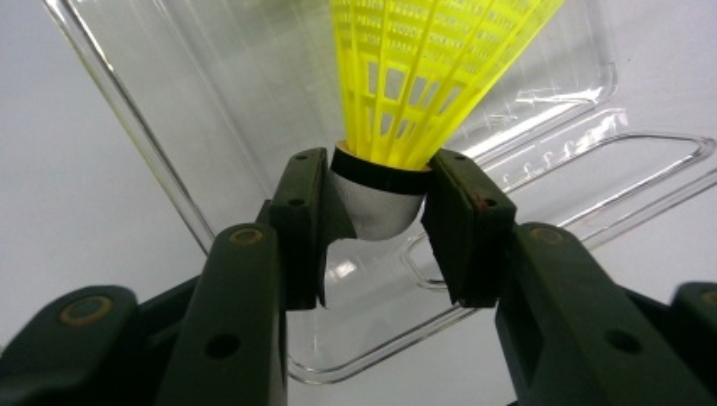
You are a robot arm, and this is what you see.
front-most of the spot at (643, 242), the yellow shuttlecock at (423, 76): yellow shuttlecock at (423, 76)
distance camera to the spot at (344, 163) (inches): 4
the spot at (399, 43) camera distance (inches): 3
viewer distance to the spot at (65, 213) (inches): 5
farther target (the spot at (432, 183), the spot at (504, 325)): spot at (432, 183)
